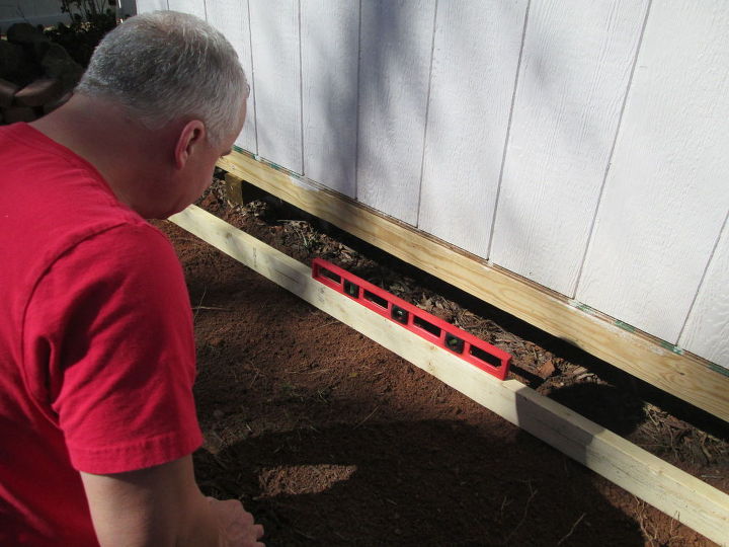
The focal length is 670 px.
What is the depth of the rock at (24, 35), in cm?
525.4
